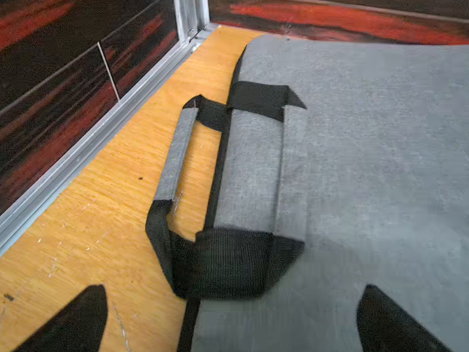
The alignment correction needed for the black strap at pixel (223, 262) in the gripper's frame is 1 millimetre to the right and 29 millimetres down.
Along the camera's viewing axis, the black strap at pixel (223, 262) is 143 millimetres out.
